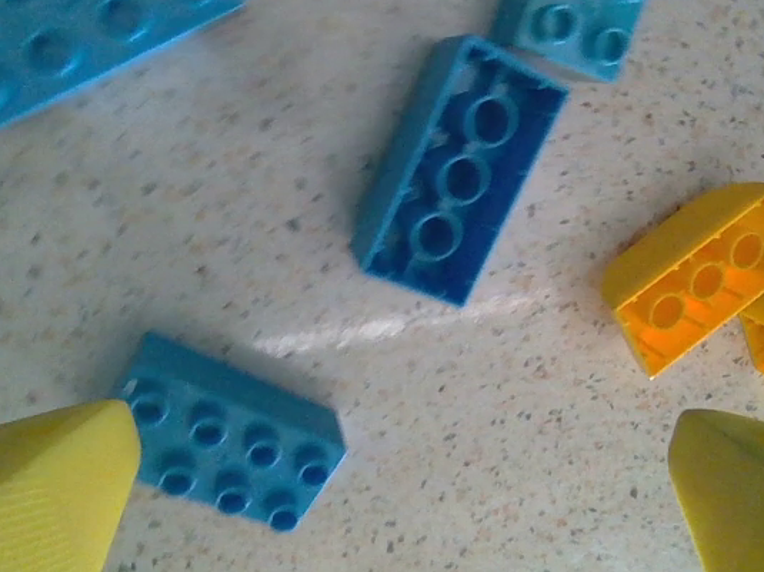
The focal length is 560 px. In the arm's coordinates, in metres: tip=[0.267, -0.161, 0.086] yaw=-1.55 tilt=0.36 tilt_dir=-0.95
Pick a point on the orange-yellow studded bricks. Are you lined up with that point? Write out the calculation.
Orange-yellow studded bricks: at (701, 276)
Where the gripper would land: (327, 282)
Offset right in the image ≈ 0.115 m
Offset up in the image ≈ -0.003 m
Image right, in the arm's axes = (cos(yaw), sin(yaw)) = (cos(-1.55), sin(-1.55)) = (0.021, -1.000)
Image up, in the arm's axes = (-sin(yaw), cos(yaw)) = (1.000, 0.021)
Move = offset right × image right + offset up × image up = 0.115 × (0.021, -1.000) + (-0.003) × (1.000, 0.021) = (-0.001, -0.115) m
Goal = tip + move = (0.267, -0.161) + (-0.001, -0.115) = (0.266, -0.276) m
Length of the move = √((-0.001)² + (-0.115)²) = 0.115 m
Lined up (within 0.02 m)? 0.115 ≥ 0.02, so no
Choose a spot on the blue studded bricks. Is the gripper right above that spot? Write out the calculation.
Blue studded bricks: at (459, 169)
Where the gripper would land: (327, 282)
Offset right in the image ≈ 0.033 m
Offset up in the image ≈ 0.034 m
Image right, in the arm's axes = (cos(yaw), sin(yaw)) = (cos(-1.55), sin(-1.55)) = (0.021, -1.000)
Image up, in the arm's axes = (-sin(yaw), cos(yaw)) = (1.000, 0.021)
Move = offset right × image right + offset up × image up = 0.033 × (0.021, -1.000) + 0.034 × (1.000, 0.021) = (0.035, -0.032) m
Goal = tip + move = (0.267, -0.161) + (0.035, -0.032) = (0.302, -0.193) m
Length of the move = √(0.035² + (-0.032)²) = 0.047 m
Lined up (within 0.02 m)? 0.047 ≥ 0.02, so no
